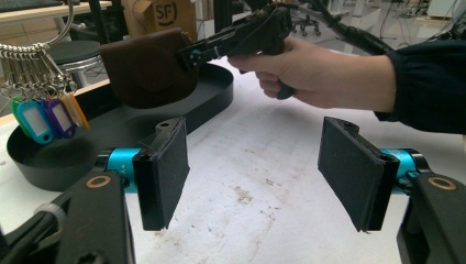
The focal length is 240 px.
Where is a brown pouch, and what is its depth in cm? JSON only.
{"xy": [151, 81], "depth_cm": 28.6}
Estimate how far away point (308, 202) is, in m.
0.208
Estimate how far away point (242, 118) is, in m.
0.324
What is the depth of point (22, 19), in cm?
105.6
